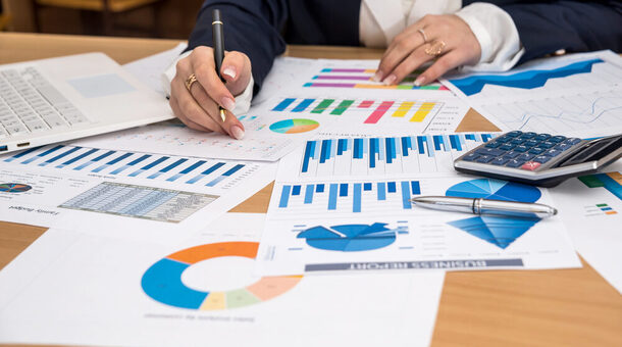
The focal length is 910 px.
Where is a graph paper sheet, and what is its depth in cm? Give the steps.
Pixel: (384, 219)
Edge pixels: (271, 201), (565, 229)
Size in pixels = √((565 − 271)² + (229 − 201)²) = 295 px
True size ≈ 26.7 cm
Depth = focal length × true size / size in pixels = 910 × 26.7 / 295 = 82.4 cm
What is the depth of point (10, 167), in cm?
97.3
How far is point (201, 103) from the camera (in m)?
1.054
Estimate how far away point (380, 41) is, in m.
1.421
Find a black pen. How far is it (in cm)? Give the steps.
Pixel: (218, 48)
Edge pixels: (216, 9), (222, 120)
Size in pixels = √((222 − 216)² + (120 − 9)²) = 111 px
True size ≈ 12.7 cm
Depth = focal length × true size / size in pixels = 910 × 12.7 / 111 = 104.1 cm
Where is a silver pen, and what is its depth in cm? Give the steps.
Pixel: (484, 206)
Edge pixels: (410, 200), (556, 212)
Size in pixels = √((556 − 410)² + (212 − 200)²) = 146 px
True size ≈ 13.2 cm
Depth = focal length × true size / size in pixels = 910 × 13.2 / 146 = 82.3 cm
